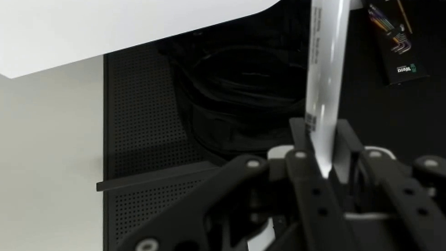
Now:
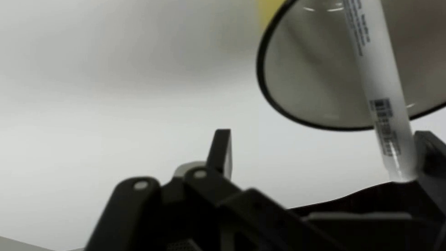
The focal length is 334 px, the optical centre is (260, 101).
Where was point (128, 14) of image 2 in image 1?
out of view
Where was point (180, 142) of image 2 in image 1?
out of view
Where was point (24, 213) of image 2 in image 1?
out of view
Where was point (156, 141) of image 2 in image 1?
out of view
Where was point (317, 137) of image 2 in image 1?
out of view
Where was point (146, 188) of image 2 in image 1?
on the gripper
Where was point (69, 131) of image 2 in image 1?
out of view
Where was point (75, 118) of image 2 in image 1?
out of view
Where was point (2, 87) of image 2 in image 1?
out of view
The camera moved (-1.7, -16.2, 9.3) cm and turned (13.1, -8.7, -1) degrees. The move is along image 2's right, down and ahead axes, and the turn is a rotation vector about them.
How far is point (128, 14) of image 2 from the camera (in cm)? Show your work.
Match in image 1: out of view, so can't triangulate
Depth ≈ 19.8 cm
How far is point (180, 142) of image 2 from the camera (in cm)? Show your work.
Match in image 1: out of view, so can't triangulate
Depth ≈ 31.9 cm
